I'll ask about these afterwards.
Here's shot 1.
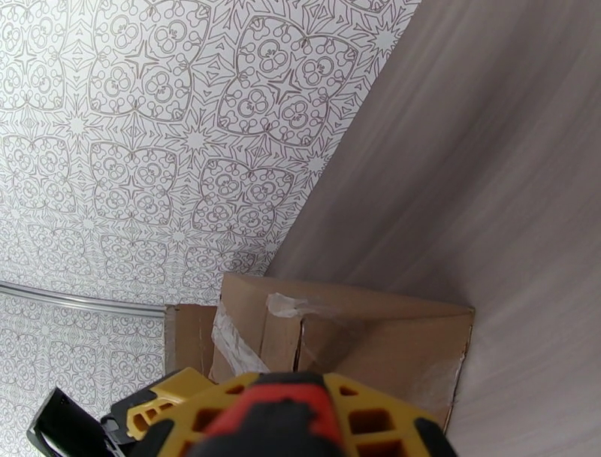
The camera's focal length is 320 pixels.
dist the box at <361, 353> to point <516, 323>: 12.8cm.
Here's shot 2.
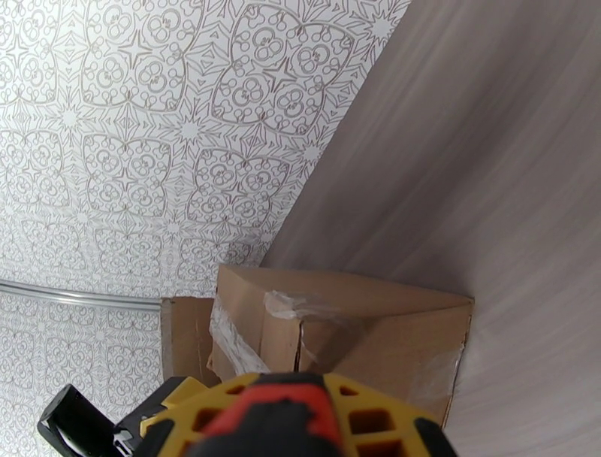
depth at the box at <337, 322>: 16.9cm.
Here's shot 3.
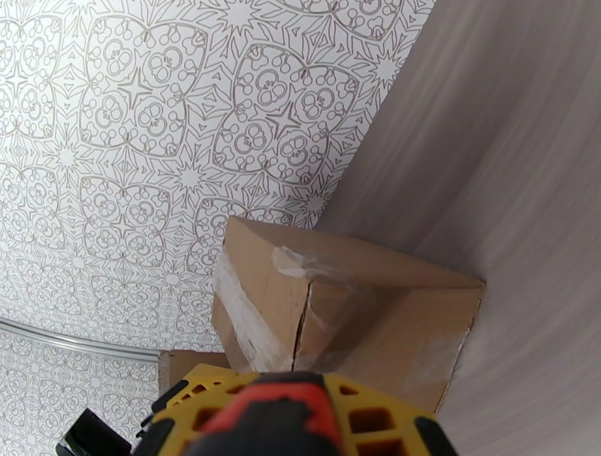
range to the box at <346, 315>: 16.3cm.
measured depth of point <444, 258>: 26.4cm.
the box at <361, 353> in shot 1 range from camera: 17.6cm.
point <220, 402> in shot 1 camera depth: 6.9cm.
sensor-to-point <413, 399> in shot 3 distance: 20.9cm.
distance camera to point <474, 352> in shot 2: 21.5cm.
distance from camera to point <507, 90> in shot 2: 19.4cm.
